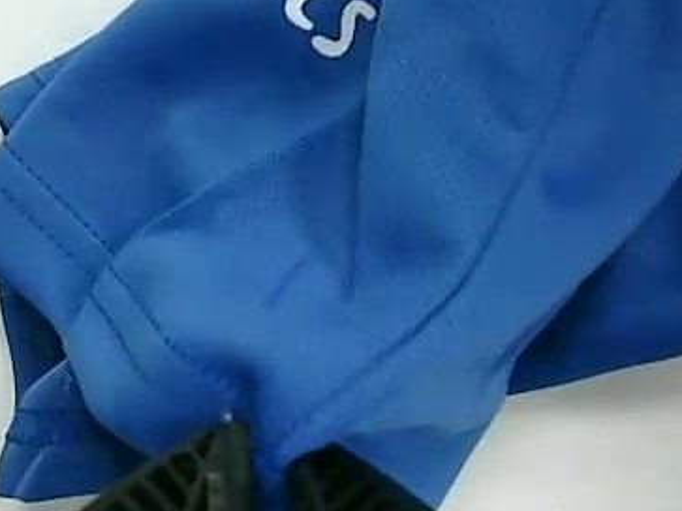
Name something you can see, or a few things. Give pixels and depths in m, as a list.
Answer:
- blue shirt [446, 181]: 0.140 m

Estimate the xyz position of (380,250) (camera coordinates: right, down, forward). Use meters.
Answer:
(0.006, -0.001, 0.139)

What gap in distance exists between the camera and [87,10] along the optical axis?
209 millimetres

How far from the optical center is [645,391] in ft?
0.620

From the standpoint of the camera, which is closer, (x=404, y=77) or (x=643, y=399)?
(x=404, y=77)

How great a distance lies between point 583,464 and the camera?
190 mm

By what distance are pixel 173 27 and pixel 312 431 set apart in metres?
0.088

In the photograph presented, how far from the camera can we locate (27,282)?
16.9 centimetres

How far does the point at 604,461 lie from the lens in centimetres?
19.0

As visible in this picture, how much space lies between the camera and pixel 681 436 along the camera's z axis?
18.8 centimetres

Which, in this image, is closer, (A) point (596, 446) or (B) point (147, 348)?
(B) point (147, 348)

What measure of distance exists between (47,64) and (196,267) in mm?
90

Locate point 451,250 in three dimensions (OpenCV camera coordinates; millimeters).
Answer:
(17, -1, 136)

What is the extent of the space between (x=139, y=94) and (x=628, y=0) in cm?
9.2

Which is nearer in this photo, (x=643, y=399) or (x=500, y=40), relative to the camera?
(x=500, y=40)

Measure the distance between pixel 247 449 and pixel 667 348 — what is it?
97mm

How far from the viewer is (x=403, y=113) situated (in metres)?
0.145

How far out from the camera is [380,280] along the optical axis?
0.449 feet
